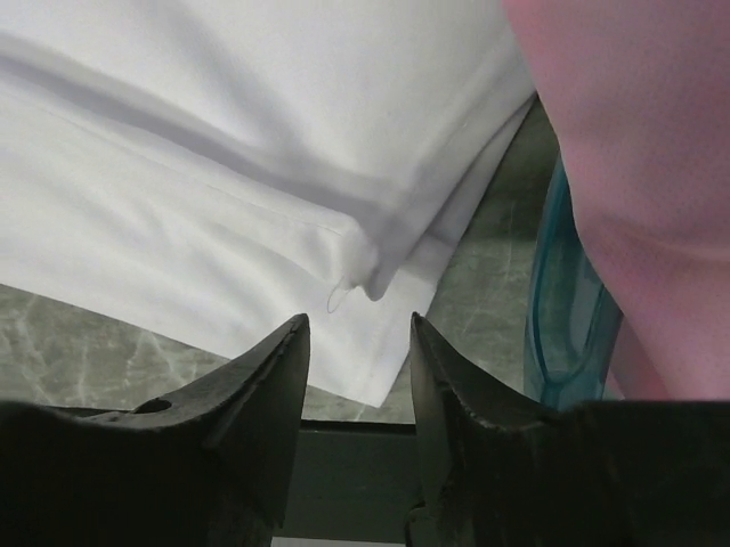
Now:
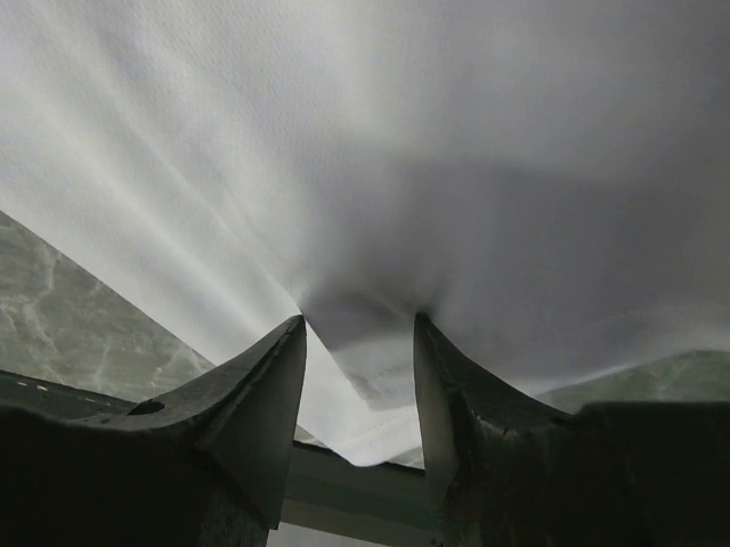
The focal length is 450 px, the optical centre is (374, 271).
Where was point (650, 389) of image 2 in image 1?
[498, 271]
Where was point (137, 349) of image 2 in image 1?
[108, 343]
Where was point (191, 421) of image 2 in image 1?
on the gripper
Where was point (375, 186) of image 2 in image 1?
[241, 142]
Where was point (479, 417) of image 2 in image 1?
on the gripper
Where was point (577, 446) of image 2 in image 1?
on the gripper
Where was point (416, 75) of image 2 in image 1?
[240, 59]
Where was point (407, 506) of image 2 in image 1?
[373, 475]
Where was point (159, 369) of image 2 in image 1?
[129, 362]
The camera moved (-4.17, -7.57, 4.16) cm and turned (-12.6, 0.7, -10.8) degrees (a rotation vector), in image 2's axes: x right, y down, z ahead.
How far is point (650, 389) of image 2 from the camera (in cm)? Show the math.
In image 1: (498, 271)
Lens distortion: small
With the camera's turn undone = (498, 271) rotated by (12.6, -0.7, 10.8) degrees = (502, 195)
Disparity in y = 195 - 389 = -194 px
Pixels from centre = 195 - 271 = -76 px
Depth = (focal length · move down - pixels from centre · move ahead) / disparity = (450 · (-7.57) - (-76) · 4.16) / (-194) = (-3406.5 - (-316.16)) / (-194) = -3090.34 / (-194) = 15.9 cm
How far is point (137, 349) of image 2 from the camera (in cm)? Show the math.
In image 1: (108, 343)
Lens distortion: small
With the camera's turn undone = (108, 343) rotated by (12.6, -0.7, 10.8) degrees = (101, 192)
Disparity in y = 192 - 349 = -157 px
Pixels from centre = 192 - 271 = -79 px
Depth = (focal length · move down - pixels from centre · move ahead) / disparity = (450 · (-7.57) - (-79) · 4.16) / (-157) = (-3406.5 - (-328.64)) / (-157) = -3077.86 / (-157) = 19.6 cm
